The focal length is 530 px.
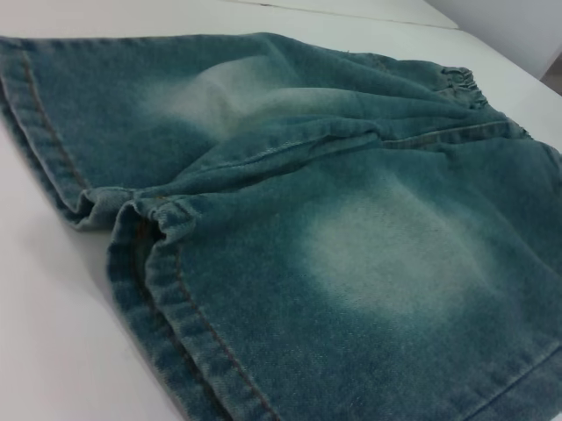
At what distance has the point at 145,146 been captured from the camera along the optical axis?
30.5 cm

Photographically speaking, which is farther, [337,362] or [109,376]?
[337,362]

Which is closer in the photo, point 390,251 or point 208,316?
point 208,316

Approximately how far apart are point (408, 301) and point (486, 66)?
0.603 m

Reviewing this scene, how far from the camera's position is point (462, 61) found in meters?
0.748

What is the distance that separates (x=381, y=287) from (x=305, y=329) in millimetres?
64

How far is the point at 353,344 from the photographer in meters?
0.252

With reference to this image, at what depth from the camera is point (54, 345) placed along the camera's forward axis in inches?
7.82

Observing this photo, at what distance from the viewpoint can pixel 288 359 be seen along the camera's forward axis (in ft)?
0.758

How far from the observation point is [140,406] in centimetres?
19.4

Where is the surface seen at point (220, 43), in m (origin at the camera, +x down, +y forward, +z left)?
(-0.136, 0.429, 0.044)

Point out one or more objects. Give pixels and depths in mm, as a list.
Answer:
- shorts (352, 246): 309 mm

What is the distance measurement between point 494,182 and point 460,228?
0.321ft

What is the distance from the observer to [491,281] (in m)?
0.338

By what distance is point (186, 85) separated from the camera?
1.209 ft

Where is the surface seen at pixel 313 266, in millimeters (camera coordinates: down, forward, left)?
(28, 282, -20)

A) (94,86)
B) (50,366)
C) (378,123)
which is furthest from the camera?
(378,123)

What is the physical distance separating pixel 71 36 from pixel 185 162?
0.493ft
